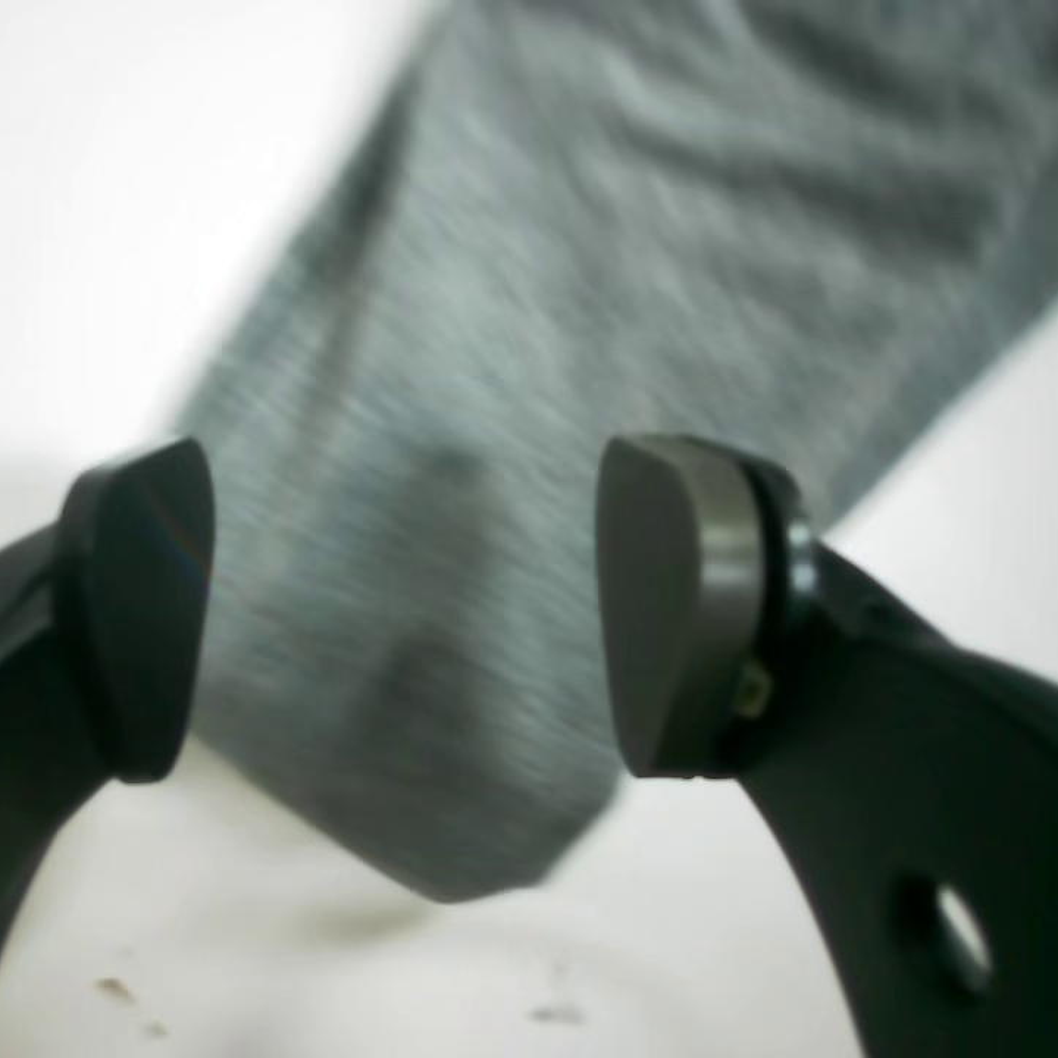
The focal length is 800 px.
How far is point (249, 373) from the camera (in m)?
0.211
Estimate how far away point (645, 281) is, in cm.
20.1
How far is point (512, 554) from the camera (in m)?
0.207
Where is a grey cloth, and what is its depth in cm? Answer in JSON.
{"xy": [713, 218], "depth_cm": 19.9}
